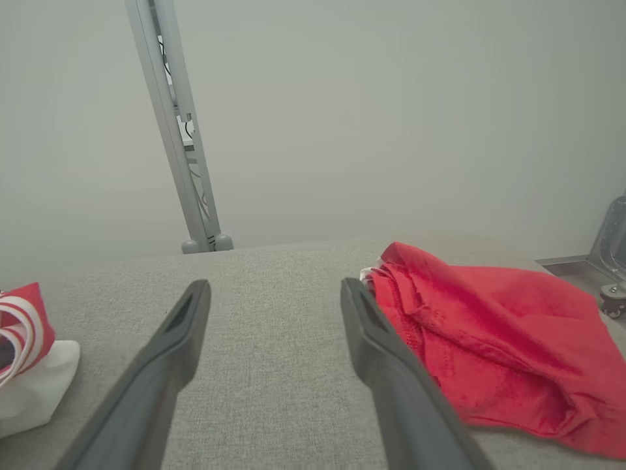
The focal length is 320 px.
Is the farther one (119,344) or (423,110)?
(423,110)

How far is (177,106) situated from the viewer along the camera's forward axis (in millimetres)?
601

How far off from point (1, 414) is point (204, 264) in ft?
0.80

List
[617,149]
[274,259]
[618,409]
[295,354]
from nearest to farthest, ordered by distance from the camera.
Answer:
[618,409] → [295,354] → [274,259] → [617,149]

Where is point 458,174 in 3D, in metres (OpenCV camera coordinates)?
(0.306, -0.126, 0.737)

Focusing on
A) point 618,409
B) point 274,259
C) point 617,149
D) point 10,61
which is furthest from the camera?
point 617,149

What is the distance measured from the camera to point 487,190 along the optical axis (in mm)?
761

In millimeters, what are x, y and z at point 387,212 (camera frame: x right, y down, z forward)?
(164, -49, 755)

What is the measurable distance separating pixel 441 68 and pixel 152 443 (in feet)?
2.39

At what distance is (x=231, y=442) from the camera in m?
0.18

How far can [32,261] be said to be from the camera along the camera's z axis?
0.66 m

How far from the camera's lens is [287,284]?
0.33m

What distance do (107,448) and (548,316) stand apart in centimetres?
26.0

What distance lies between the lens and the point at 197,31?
55.7 cm

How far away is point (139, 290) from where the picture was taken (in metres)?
0.32

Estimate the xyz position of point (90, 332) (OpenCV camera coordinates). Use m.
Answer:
(-0.199, 0.087, 0.259)

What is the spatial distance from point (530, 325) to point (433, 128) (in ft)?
1.82

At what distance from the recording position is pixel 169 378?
68mm

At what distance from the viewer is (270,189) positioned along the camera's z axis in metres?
0.69

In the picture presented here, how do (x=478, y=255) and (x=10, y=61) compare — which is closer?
(x=478, y=255)

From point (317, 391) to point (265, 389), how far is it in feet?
0.12

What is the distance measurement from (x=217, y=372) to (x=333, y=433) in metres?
0.09

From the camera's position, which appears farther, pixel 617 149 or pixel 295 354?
pixel 617 149
